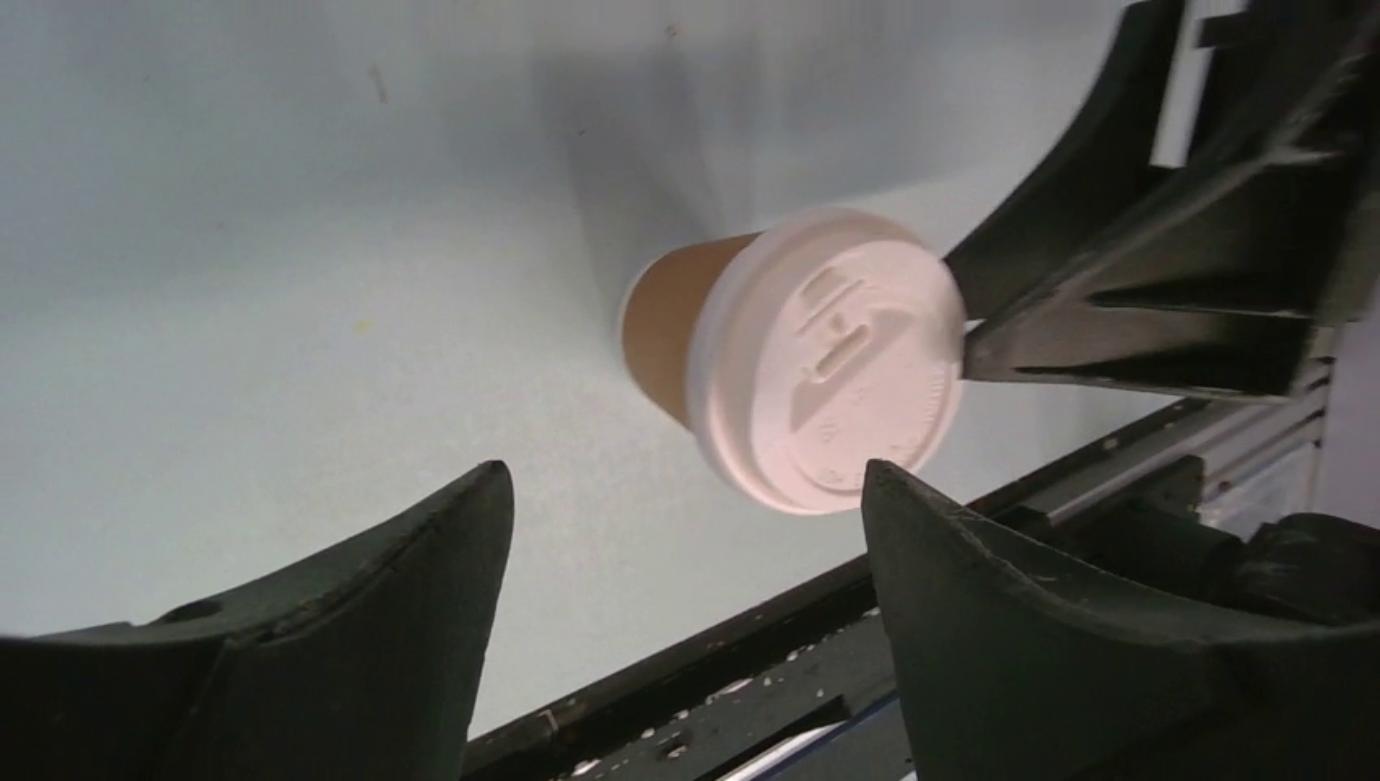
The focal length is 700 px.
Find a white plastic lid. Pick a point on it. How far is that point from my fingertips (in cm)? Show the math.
Where the fingertips would meet: at (686, 476), depth ≈ 14.9 cm
White plastic lid: at (825, 345), depth ≈ 18.5 cm
Ahead = object depth − fingertip depth = 18.5 − 14.9 = 3.6 cm
Right of the fingertips ≈ 3.7 cm
Down from the fingertips ≈ -3.0 cm
Total distance = √(ahead² + right² + down²) = √(3.6² + 3.7² + (-3.0)²) = 6.0 cm
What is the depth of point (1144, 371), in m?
0.193
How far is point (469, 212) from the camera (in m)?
0.234
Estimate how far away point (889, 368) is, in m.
0.198
